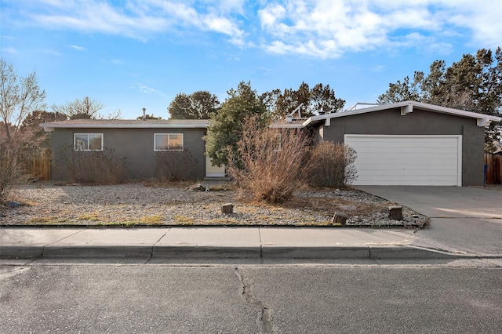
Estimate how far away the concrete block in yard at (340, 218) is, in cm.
665.6
